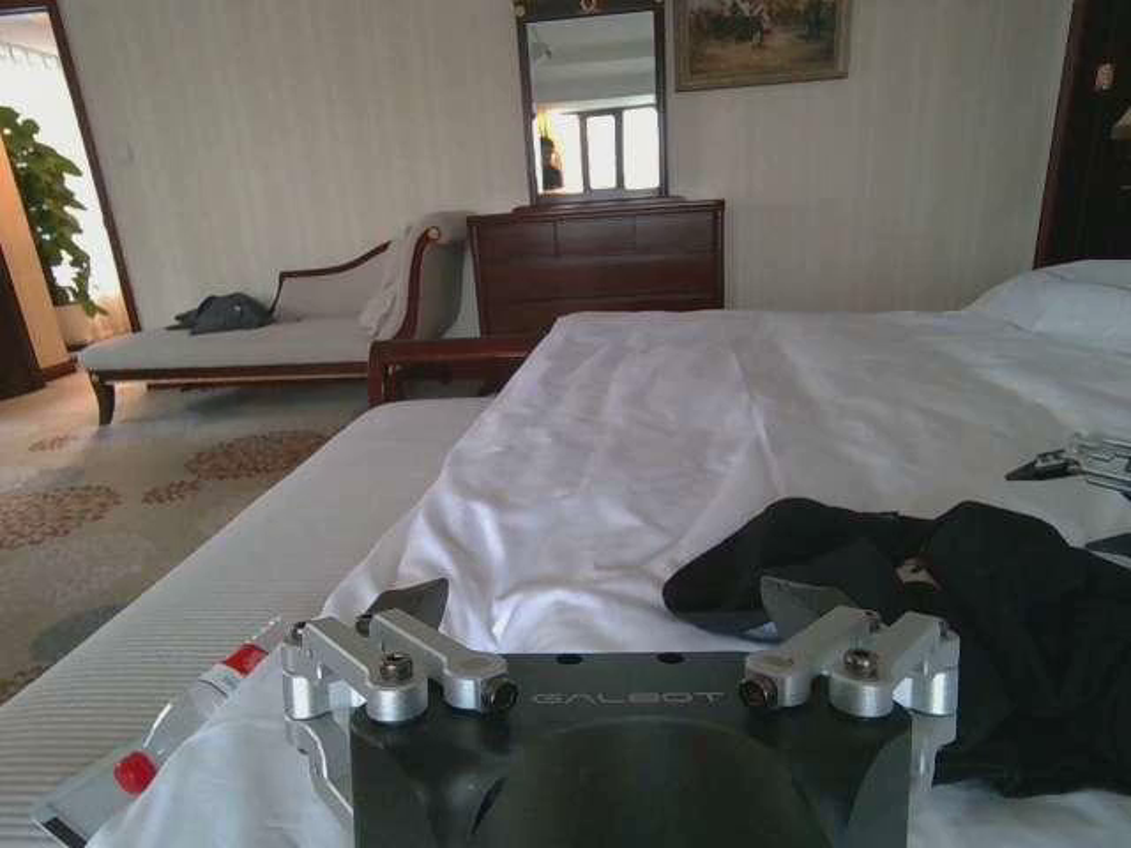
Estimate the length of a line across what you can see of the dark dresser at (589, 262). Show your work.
Physical size ≈ 112.1 cm
Edges: (476, 277), (721, 246)
Apparent size = sqrt((721 - 476)^2 + (277 - 246)^2) = 247 px
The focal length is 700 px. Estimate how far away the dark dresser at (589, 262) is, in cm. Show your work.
Distance from the camera = focal length * physical size / apparent size = 700 * 112.1 / 247 = 317.7 cm
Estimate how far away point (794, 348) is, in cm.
128.5
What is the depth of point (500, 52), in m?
3.323
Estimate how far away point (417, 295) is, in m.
3.040
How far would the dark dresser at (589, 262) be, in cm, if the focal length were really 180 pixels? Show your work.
Distance from the camera = focal length * physical size / apparent size = 180 * 112.1 / 247 = 81.7 cm
